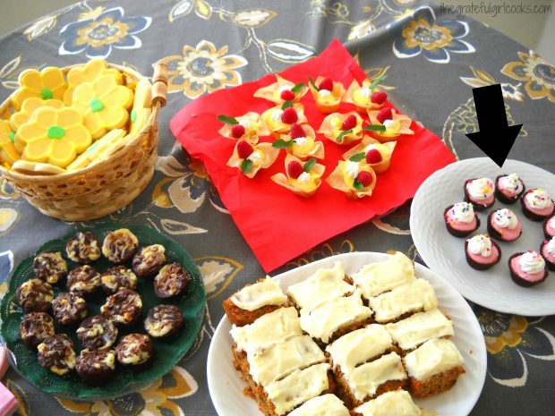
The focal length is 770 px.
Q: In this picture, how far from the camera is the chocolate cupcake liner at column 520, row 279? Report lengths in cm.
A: 79.0 cm
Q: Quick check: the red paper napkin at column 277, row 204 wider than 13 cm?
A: Yes
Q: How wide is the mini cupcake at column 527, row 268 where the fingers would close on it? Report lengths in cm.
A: 4.2 cm
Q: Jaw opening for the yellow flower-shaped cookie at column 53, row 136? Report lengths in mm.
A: 79 mm
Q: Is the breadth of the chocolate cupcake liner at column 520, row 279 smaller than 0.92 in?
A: No
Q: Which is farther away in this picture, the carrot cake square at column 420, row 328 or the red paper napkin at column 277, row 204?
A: The red paper napkin
